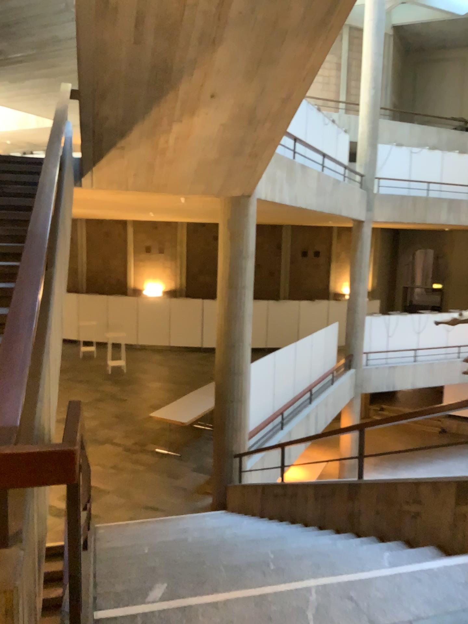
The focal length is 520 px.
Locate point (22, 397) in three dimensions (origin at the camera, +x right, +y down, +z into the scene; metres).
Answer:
(-0.76, 0.33, 1.88)

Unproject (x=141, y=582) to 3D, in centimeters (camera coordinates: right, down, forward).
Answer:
(-48, 145, 271)

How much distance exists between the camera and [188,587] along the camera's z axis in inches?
97.6

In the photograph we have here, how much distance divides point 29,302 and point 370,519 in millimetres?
2779

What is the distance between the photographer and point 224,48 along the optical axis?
187 inches

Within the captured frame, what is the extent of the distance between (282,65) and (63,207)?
8.13 feet

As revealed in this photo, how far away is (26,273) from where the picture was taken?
250 cm

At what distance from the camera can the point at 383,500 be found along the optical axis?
3.61 meters

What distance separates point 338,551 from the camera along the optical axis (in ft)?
10.0

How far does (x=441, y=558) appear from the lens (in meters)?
2.73

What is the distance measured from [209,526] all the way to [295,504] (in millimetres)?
821

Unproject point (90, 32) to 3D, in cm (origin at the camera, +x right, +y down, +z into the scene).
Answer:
(-123, -235, 447)

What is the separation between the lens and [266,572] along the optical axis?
2.61m

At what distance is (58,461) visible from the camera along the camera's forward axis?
161cm

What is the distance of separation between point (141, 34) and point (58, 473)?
411cm

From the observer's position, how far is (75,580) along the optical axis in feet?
6.05
